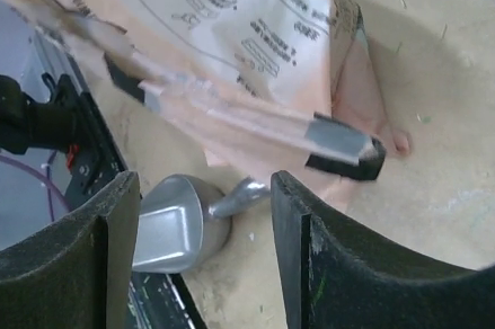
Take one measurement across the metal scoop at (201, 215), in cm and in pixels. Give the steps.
Real size ≈ 6.6 cm
Edge pixels: (199, 263), (203, 180)
Apparent size = sqrt((203 - 199)^2 + (263 - 180)^2) = 83 px
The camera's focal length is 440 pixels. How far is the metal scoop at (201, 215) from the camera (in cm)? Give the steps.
Distance = focal length * real size / apparent size = 440 * 6.6 / 83 = 35.0 cm
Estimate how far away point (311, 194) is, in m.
0.12
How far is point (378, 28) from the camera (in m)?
0.29
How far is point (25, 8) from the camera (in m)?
0.21
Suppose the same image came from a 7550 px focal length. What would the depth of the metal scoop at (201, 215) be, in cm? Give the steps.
Distance = focal length * real size / apparent size = 7550 * 6.6 / 83 = 600.4 cm
